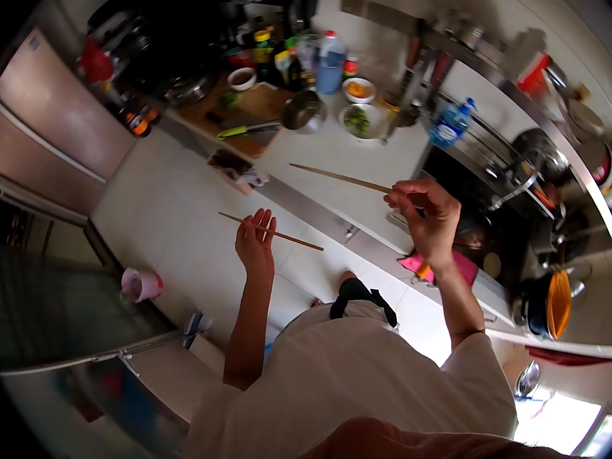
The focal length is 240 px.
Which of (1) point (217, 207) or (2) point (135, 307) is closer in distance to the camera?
(2) point (135, 307)

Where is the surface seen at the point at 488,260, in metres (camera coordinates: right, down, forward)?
(0.848, 0.154, 0.850)

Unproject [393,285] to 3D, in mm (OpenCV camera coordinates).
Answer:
(572, 372, 1451)

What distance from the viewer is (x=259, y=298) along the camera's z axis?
1.406 feet

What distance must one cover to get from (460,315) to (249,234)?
0.429m

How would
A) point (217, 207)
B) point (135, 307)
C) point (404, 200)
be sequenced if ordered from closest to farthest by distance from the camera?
point (404, 200) → point (135, 307) → point (217, 207)

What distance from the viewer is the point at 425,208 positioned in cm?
29.9

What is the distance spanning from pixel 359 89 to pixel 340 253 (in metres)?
0.977

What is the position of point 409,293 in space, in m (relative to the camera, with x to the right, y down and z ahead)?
(0.679, 0.431, 1.417)

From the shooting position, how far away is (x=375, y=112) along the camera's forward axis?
2.618ft

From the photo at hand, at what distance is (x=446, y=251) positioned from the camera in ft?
0.878

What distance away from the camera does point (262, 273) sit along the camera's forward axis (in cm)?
44.1

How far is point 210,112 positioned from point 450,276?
96.6 centimetres

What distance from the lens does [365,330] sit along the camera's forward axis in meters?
0.387

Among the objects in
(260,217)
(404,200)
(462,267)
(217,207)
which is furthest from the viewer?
(217,207)

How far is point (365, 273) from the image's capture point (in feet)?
4.801

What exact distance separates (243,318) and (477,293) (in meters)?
0.807

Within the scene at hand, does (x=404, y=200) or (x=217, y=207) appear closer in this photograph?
(x=404, y=200)

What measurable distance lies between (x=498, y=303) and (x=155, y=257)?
7.001 feet

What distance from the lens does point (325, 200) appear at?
776mm

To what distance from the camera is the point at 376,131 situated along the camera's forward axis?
78.0cm

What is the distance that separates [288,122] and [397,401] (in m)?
0.845
